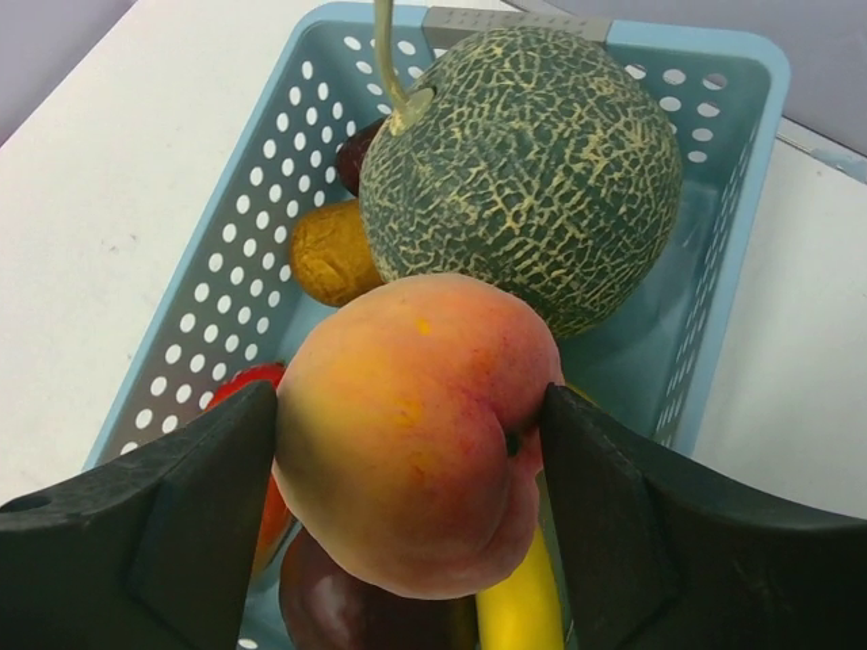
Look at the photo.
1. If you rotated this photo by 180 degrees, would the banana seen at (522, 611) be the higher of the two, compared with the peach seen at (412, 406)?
Yes.
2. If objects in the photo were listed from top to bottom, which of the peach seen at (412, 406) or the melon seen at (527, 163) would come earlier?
The melon.
